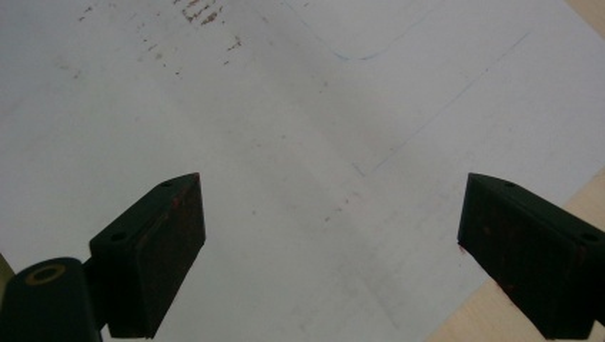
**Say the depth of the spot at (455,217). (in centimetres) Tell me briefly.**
Roughly 26.9 centimetres from the viewpoint.

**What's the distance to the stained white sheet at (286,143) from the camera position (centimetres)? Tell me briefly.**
Approximately 27.7 centimetres.

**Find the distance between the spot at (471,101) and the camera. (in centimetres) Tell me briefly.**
28.6 centimetres.

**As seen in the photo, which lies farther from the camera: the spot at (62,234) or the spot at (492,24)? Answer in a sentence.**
My answer is the spot at (492,24).

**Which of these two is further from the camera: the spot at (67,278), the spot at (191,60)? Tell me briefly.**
the spot at (191,60)

